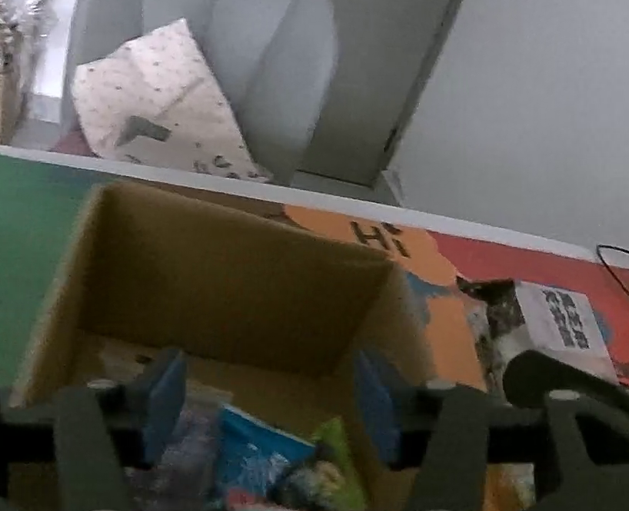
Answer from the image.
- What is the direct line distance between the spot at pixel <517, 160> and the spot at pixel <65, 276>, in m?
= 1.52
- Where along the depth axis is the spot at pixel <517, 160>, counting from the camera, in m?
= 1.54
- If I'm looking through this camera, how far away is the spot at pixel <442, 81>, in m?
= 1.95
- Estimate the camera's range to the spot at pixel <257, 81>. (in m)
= 1.01
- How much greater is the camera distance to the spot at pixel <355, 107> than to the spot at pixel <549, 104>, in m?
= 0.66
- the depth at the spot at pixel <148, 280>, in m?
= 0.28
